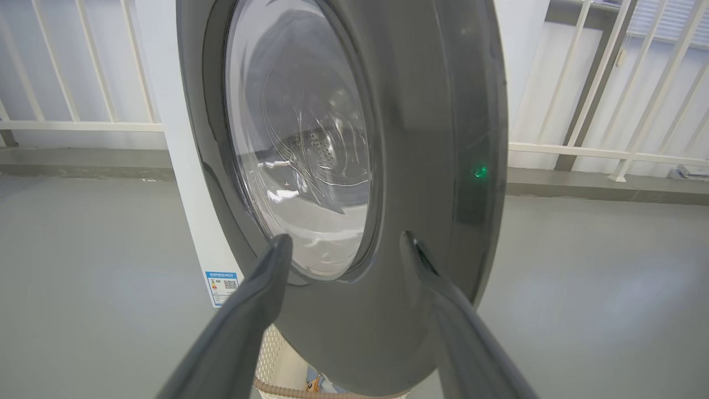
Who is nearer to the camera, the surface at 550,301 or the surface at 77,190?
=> The surface at 550,301.
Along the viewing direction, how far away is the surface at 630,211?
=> 49.4 inches.
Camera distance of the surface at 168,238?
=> 34.5 inches.
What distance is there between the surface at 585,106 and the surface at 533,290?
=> 41.2 inches.
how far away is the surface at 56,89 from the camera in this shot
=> 42.5 inches.
